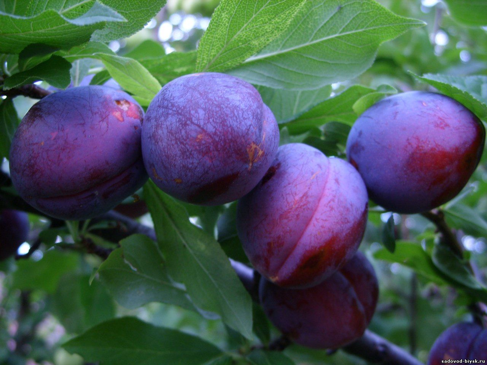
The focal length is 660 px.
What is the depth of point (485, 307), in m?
0.262
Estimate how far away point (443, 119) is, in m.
0.196
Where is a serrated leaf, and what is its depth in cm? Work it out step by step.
Pixel: (199, 262)
Opposite edges: (145, 185), (250, 337)
Apparent size = √((250 - 145)² + (337 - 185)²) = 185 px
Actual size ≈ 6.1 cm
Depth = focal length × actual size / apparent size = 660 × 6.1 / 185 = 21.8 cm
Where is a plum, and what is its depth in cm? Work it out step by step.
Pixel: (303, 217)
Opposite edges: (271, 280), (333, 158)
Apparent size = √((333 - 271)² + (280 - 158)²) = 137 px
Actual size ≈ 4.0 cm
Depth = focal length × actual size / apparent size = 660 × 4.0 / 137 = 19.3 cm
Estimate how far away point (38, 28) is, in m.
0.173
